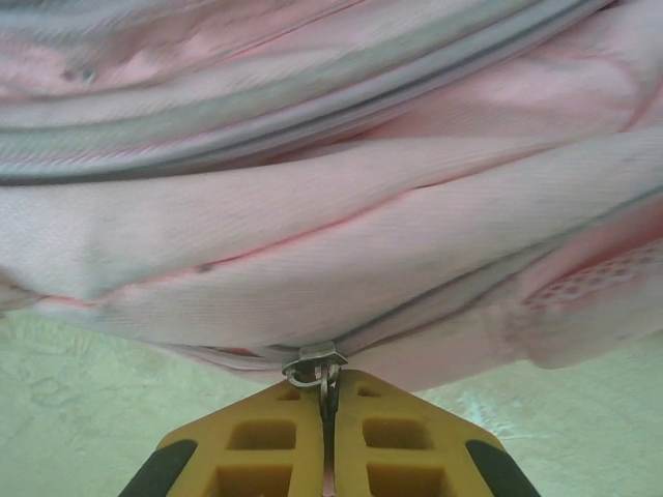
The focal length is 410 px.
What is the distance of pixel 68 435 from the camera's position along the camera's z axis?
0.276 m

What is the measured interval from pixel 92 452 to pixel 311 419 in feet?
0.890

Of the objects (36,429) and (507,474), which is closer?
(507,474)

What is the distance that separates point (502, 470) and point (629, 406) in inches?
6.07

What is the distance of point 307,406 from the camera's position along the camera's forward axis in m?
0.075

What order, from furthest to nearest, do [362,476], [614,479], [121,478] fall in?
[121,478] → [614,479] → [362,476]

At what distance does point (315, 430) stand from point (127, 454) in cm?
24.8

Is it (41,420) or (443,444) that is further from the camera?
(41,420)

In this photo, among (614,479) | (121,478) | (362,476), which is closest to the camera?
(362,476)

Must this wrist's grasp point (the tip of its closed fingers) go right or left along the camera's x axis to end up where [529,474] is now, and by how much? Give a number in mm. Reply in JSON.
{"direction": "right", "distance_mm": 87}

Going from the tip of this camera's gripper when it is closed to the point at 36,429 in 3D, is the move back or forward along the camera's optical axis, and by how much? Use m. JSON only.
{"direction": "forward", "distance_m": 0.194}

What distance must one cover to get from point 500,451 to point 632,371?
0.149 meters

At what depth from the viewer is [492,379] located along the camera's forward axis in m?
0.188

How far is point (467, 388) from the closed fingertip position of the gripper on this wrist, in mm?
121

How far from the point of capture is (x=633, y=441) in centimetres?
16.5

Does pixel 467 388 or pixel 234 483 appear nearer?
pixel 234 483

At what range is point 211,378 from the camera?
0.793 feet

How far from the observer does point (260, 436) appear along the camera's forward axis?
0.073 meters

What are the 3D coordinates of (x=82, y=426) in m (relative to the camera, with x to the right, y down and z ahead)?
(-0.167, 0.122, 0.273)

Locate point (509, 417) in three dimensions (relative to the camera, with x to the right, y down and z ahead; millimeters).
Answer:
(81, 78, 183)

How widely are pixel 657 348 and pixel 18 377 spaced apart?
39.7 cm

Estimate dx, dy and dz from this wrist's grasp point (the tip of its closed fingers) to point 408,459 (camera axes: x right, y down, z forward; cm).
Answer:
(1.1, -0.3, -3.5)

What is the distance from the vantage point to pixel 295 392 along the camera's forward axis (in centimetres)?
8.1

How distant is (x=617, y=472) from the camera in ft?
0.544

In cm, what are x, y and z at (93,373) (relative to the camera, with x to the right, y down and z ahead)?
(-16.1, 8.7, 27.6)

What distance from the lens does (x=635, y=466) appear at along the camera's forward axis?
0.539ft
